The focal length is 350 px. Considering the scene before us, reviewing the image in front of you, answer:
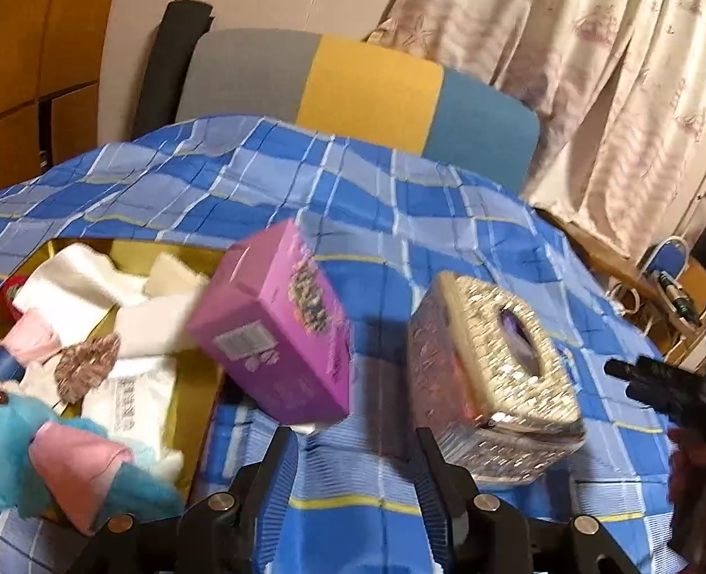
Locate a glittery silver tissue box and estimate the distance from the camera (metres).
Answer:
(494,377), 0.211 metres

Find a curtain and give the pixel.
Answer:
(584,62)

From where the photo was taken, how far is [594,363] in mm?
479

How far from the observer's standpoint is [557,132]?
101.1 cm

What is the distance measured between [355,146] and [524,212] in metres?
0.462

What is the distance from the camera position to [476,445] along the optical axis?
196 millimetres

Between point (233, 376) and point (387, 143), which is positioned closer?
point (233, 376)

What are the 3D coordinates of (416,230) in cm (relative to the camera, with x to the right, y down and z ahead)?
(12.9, -11.7, 69.4)

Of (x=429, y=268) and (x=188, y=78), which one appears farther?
(x=188, y=78)

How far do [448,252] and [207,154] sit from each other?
1.747 ft

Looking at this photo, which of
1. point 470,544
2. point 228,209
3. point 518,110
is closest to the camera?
point 470,544

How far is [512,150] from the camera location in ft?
3.311

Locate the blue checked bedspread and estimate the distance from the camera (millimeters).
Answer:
(389, 220), 676 millimeters

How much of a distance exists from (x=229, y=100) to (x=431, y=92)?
597 mm

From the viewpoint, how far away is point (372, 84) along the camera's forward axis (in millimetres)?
901

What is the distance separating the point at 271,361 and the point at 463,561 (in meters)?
0.169

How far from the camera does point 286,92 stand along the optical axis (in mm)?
892

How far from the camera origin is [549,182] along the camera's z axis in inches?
46.51

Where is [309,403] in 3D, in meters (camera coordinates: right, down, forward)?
(-0.031, 0.081, 0.232)

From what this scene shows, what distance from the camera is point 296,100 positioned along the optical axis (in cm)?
90.3

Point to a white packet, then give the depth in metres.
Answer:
(133, 400), 0.197 metres

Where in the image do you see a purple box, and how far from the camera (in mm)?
(275, 325), 189 mm
